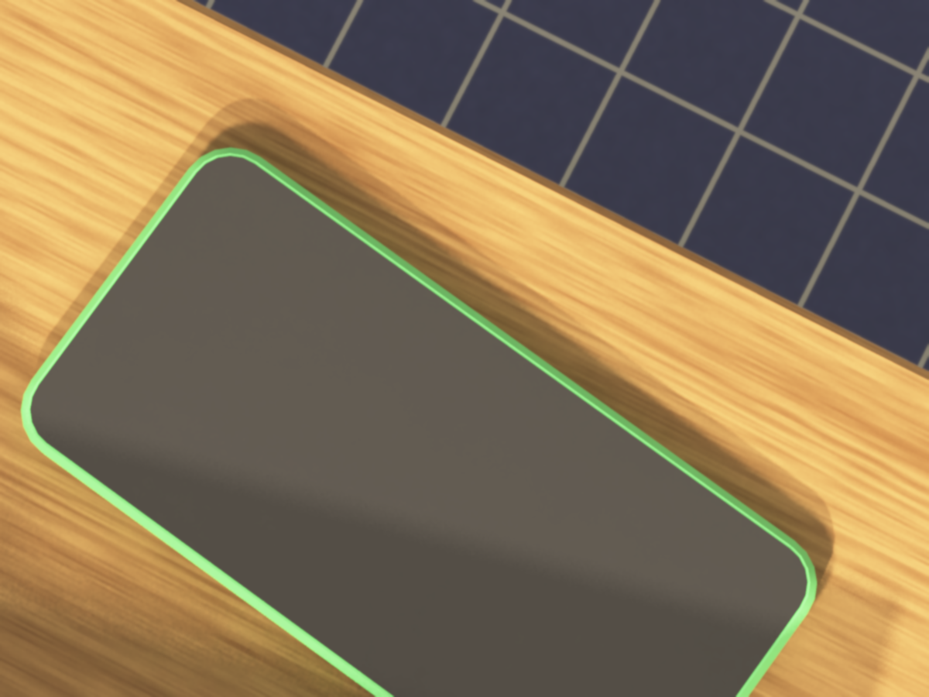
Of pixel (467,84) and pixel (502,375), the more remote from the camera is pixel (467,84).
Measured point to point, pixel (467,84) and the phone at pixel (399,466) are 80.0 centimetres apart.
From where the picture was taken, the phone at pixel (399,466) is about 79.2 centimetres away.
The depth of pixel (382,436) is 79.3 centimetres.
